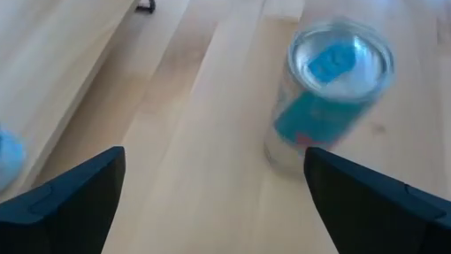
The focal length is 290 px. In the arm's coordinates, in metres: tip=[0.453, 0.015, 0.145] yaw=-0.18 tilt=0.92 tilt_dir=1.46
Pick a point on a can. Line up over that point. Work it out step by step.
Can: at (339, 64)
Where the gripper would land: (218, 228)
Gap right in the image ~ 0.067 m
Gap up in the image ~ 0.055 m
Image right, in the arm's axes = (cos(yaw), sin(yaw)) = (cos(-0.18), sin(-0.18)) = (0.984, -0.179)
Image up, in the arm's axes = (-sin(yaw), cos(yaw)) = (0.179, 0.984)
Move = gap right * image right + gap up * image up = 0.067 * (0.984, -0.179) + 0.055 * (0.179, 0.984) = (0.076, 0.042) m
Goal = tip + move = (0.453, 0.015) + (0.076, 0.042) = (0.529, 0.057) m
Length of the move = sqrt(0.076**2 + 0.042**2) = 0.087 m
Lined up before moving (within 0.02 m)? 0.087 >= 0.02, so no
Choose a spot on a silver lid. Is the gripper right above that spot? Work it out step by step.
Silver lid: at (360, 83)
Where the gripper would land: (218, 228)
Gap right in the image ~ 0.075 m
Gap up in the image ~ 0.043 m
Image right, in the arm's axes = (cos(yaw), sin(yaw)) = (cos(-0.18), sin(-0.18)) = (0.984, -0.179)
Image up, in the arm's axes = (-sin(yaw), cos(yaw)) = (0.179, 0.984)
Move = gap right * image right + gap up * image up = 0.075 * (0.984, -0.179) + 0.043 * (0.179, 0.984) = (0.081, 0.029) m
Goal = tip + move = (0.453, 0.015) + (0.081, 0.029) = (0.534, 0.044) m
Length of the move = sqrt(0.081**2 + 0.029**2) = 0.086 m
Lined up (within 0.02 m)? 0.086 >= 0.02, so no
